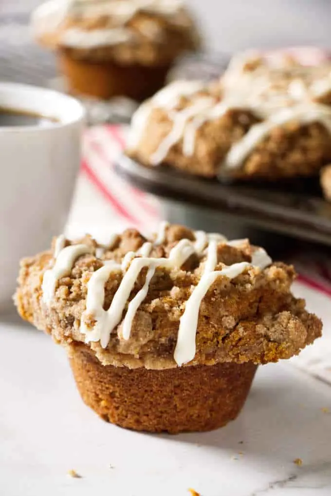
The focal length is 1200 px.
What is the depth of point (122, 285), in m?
0.41
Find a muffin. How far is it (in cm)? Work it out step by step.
Position in the image: (166, 322)
Edges: (17, 304), (317, 336)
Apparent size = √((317 - 17)² + (336 - 304)²) = 302 px
Physical size ≈ 10.5 cm
Depth = focal length · physical size / apparent size = 1200 · 10.5 / 302 = 41.7 cm
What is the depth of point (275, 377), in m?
0.47
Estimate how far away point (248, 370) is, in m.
0.43
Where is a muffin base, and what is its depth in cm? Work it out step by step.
Position in the image: (161, 393)
Edges: (77, 385), (245, 400)
Apparent size = √((245 - 77)² + (400 - 385)²) = 169 px
Physical size ≈ 6.0 cm
Depth = focal length · physical size / apparent size = 1200 · 6.0 / 169 = 42.6 cm
